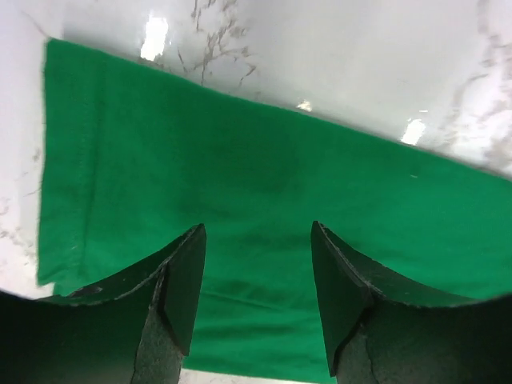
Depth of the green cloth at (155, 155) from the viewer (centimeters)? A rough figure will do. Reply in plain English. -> Roughly 15 centimetres.
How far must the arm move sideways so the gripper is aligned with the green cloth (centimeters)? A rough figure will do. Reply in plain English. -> Roughly 5 centimetres to the left.
